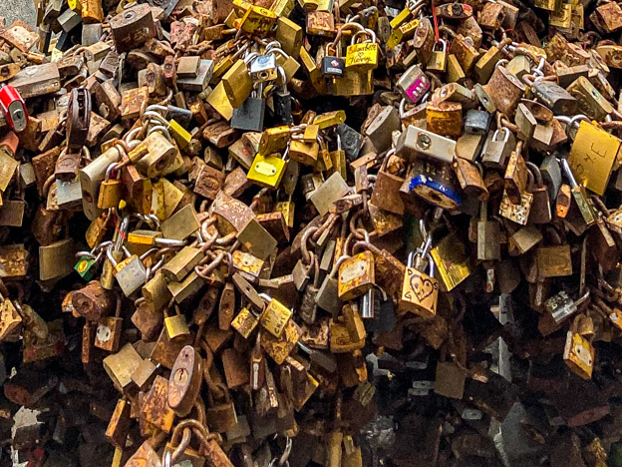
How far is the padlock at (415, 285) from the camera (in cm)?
216.4
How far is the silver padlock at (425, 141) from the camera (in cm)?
220.9
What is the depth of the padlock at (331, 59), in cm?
251.2
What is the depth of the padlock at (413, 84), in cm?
242.6
